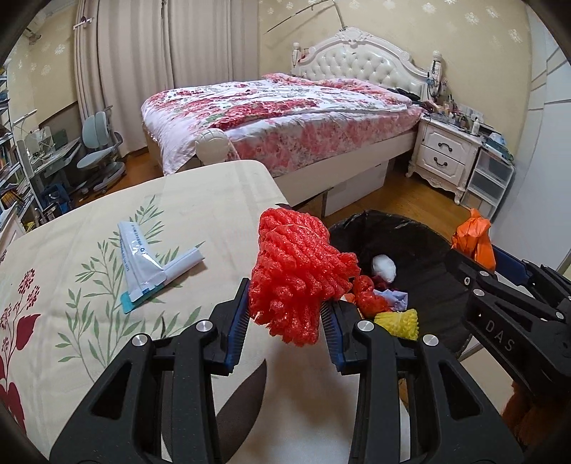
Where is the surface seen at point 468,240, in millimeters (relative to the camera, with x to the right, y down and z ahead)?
(135, 7, 122)

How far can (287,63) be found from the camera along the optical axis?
2.475m

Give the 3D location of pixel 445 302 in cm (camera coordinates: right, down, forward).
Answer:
(24.7, 11.1, 26.3)

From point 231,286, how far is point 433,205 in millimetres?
1639

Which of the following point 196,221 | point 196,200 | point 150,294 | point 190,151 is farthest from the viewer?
point 190,151

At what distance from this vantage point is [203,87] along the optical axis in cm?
163.4

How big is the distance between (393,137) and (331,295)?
1426mm

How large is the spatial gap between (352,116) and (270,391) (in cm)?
100.7

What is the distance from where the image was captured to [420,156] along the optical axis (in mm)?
1460

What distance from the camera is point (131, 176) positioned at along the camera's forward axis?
1.785 meters

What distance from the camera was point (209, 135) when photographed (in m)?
0.486

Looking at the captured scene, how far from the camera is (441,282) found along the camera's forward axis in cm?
28.9

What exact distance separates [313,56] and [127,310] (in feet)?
9.681

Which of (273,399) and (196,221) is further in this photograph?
(196,221)

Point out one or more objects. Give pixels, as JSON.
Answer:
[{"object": "red foam net", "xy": [299, 271]}]

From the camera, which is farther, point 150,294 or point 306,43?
point 306,43

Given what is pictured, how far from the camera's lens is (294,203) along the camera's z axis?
0.913 metres

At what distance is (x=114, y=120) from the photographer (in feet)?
5.709
